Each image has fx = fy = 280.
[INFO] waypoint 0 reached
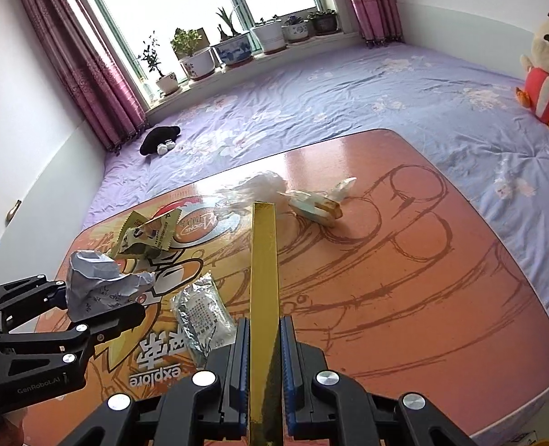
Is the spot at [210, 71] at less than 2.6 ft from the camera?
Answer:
no
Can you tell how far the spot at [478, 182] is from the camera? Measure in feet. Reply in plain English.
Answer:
From the lens, the spot at [478, 182] is about 1.9 ft away.
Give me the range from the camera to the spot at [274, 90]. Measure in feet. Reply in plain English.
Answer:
The distance between the lens and the spot at [274, 90] is 4.6 ft.
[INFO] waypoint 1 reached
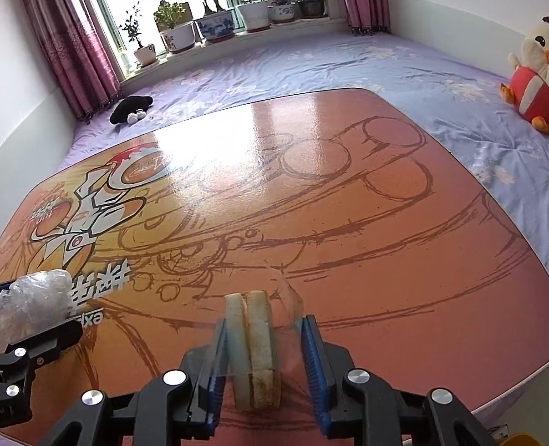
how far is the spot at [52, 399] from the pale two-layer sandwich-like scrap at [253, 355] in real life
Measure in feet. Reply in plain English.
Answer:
The distance from the pale two-layer sandwich-like scrap at [253, 355] to the spot at [52, 399] is 0.5 ft.
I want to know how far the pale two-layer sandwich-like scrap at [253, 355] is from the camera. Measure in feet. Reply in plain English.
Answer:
The pale two-layer sandwich-like scrap at [253, 355] lies at roughly 0.3 ft from the camera.
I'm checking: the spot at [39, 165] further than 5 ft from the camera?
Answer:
no
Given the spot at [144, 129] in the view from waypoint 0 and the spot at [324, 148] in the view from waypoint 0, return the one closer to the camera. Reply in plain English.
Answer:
Between the spot at [144, 129] in the view from waypoint 0 and the spot at [324, 148] in the view from waypoint 0, the lens is nearest to the spot at [324, 148] in the view from waypoint 0.
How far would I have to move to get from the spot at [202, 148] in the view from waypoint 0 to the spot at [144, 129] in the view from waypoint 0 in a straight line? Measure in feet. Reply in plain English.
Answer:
In the real scene, the spot at [202, 148] in the view from waypoint 0 and the spot at [144, 129] in the view from waypoint 0 are separated by 2.2 ft, point to point.
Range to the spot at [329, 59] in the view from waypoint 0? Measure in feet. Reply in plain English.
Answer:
Along the camera's viewing axis, the spot at [329, 59] in the view from waypoint 0 is 5.1 ft out.
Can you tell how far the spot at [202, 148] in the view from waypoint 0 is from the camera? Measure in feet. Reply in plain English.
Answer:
From where the picture was taken, the spot at [202, 148] in the view from waypoint 0 is about 3.8 ft away.
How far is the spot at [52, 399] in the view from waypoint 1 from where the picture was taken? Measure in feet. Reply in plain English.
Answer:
Relative to the camera, the spot at [52, 399] in the view from waypoint 1 sits at a depth of 0.4 ft.
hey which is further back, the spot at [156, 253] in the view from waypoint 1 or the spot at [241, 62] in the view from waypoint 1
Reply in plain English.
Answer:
Of the spot at [156, 253] in the view from waypoint 1 and the spot at [241, 62] in the view from waypoint 1, the camera is farther from the spot at [241, 62] in the view from waypoint 1.
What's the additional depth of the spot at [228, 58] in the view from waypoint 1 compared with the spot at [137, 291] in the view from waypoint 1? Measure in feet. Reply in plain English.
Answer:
The range offset of the spot at [228, 58] in the view from waypoint 1 beyond the spot at [137, 291] in the view from waypoint 1 is 4.3 ft.
